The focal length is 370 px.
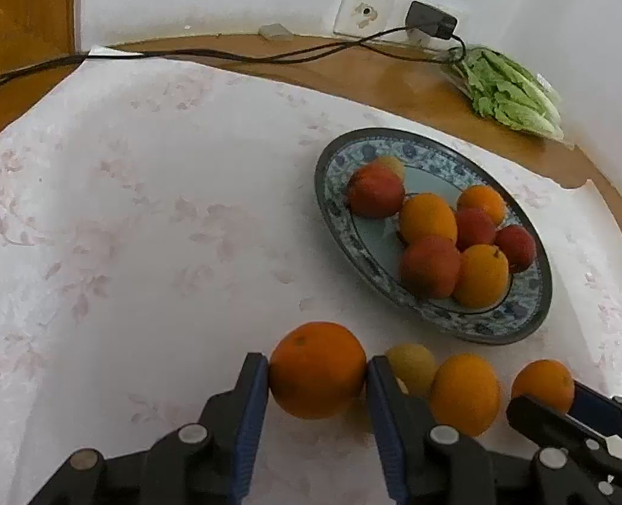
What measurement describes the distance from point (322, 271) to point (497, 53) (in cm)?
47.4

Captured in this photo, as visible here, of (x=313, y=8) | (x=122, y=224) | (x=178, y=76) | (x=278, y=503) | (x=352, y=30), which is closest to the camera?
(x=278, y=503)

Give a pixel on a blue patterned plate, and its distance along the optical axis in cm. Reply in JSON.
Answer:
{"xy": [322, 184], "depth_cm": 20.3}

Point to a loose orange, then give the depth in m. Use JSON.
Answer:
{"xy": [465, 393], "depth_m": 0.135}

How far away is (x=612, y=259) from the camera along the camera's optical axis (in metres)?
0.30

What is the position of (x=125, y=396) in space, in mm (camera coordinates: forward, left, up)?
(122, 72, -55)

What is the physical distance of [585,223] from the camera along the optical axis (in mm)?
330

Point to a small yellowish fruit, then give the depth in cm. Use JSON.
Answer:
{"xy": [411, 368], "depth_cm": 14.6}

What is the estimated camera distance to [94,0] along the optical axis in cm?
25.6

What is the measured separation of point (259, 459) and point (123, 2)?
16.15 inches

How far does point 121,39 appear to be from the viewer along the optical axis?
31.1 cm

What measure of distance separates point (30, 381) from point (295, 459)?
0.11m

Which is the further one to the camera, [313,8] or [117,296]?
[313,8]

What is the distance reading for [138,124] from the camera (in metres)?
0.22

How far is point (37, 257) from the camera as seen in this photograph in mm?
143

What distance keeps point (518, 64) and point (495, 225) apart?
395mm

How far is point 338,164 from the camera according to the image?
22.9 cm

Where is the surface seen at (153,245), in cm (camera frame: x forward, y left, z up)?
(16.8, 7.7, 0.4)

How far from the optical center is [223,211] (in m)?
0.19

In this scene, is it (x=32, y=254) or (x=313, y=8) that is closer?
(x=32, y=254)
